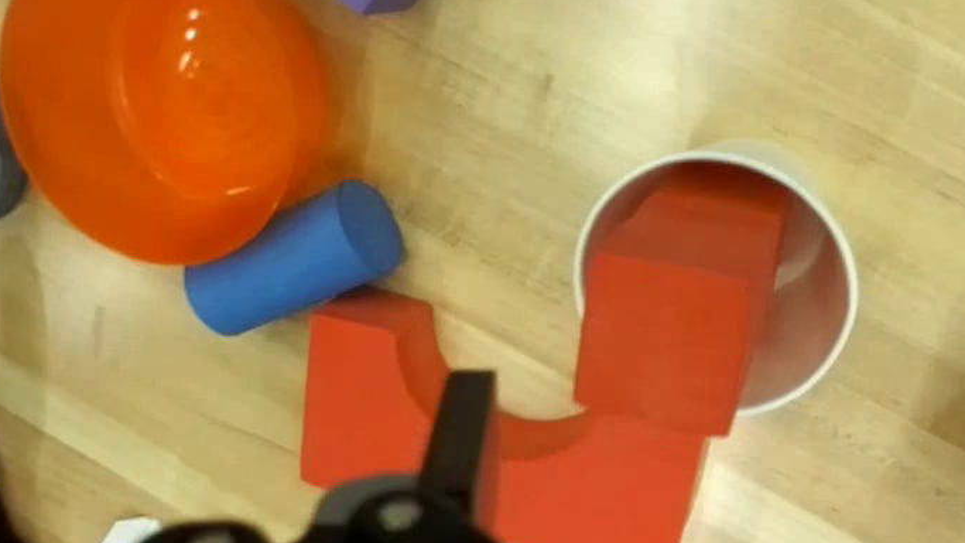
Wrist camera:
Measured across, the blue cylinder @ (288, 263) comes to 0.034 metres.
Relative to the camera, the white cup @ (818, 355) sits at a depth of 0.295 metres.
A straight line from the blue cylinder @ (288, 263) to the red arch block @ (592, 497) would be 0.140 metres long.
Measured along its longest side, the blue cylinder @ (288, 263) is about 0.082 metres.
